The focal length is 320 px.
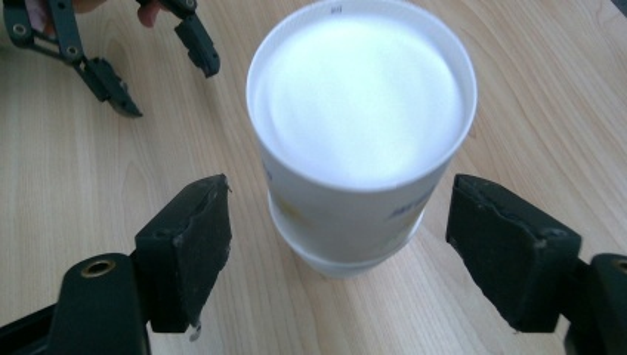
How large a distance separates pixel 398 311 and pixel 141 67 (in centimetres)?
31.9

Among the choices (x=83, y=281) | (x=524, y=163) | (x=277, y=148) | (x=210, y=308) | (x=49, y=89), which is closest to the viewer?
(x=83, y=281)

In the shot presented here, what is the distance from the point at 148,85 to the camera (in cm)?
30.7

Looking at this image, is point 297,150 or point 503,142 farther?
point 503,142

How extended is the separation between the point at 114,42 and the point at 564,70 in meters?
0.43

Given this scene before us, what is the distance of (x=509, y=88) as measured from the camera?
28.0 centimetres

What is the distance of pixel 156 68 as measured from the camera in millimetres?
313

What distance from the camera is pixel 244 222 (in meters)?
0.26

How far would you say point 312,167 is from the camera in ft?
0.28

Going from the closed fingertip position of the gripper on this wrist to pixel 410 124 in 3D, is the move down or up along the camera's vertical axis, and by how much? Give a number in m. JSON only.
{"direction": "up", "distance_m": 0.021}

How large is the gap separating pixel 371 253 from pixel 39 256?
0.913ft

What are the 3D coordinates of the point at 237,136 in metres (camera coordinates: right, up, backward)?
(-0.066, 0.035, -0.282)

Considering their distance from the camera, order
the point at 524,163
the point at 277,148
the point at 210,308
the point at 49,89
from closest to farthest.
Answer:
1. the point at 277,148
2. the point at 210,308
3. the point at 524,163
4. the point at 49,89

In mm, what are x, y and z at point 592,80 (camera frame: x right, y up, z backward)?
(242, 84, -277)

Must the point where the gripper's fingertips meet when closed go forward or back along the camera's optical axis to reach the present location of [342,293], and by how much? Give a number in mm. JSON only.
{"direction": "forward", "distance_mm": 120}

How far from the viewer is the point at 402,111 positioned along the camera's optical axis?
0.297ft

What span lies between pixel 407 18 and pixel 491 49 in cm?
25.2

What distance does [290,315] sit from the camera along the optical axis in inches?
9.06

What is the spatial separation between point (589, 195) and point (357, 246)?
233 mm

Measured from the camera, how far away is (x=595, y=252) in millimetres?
231

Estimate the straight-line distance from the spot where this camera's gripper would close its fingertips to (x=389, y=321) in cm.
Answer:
15.3

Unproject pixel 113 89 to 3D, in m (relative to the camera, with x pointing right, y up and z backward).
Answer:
(-0.121, 0.053, -0.193)

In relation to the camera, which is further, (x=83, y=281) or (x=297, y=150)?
(x=297, y=150)

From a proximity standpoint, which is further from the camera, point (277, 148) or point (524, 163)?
point (524, 163)

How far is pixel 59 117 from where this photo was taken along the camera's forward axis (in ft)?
0.99

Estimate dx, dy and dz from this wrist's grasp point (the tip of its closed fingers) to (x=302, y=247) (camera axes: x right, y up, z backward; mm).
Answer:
(-13, -24, -26)

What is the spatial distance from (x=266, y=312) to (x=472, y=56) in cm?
28.2
